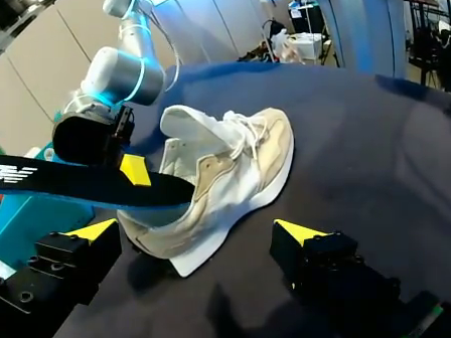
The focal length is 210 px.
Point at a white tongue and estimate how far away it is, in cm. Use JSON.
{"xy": [184, 123], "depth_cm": 23.8}
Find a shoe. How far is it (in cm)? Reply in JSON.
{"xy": [236, 158], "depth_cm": 23.7}
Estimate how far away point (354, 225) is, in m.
0.184
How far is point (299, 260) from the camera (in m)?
0.071
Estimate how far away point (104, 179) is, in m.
0.192
